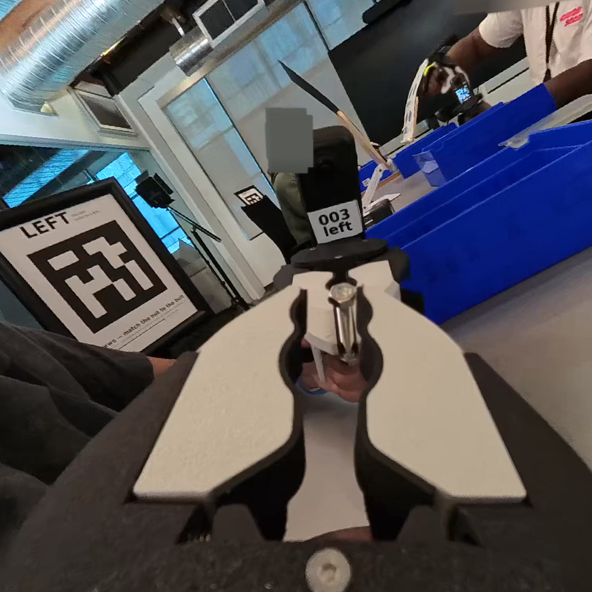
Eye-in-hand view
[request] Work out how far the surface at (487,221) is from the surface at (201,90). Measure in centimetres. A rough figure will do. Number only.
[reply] 535
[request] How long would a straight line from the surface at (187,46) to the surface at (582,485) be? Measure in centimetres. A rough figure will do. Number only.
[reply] 500
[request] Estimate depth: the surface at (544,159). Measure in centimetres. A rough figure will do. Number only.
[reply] 50
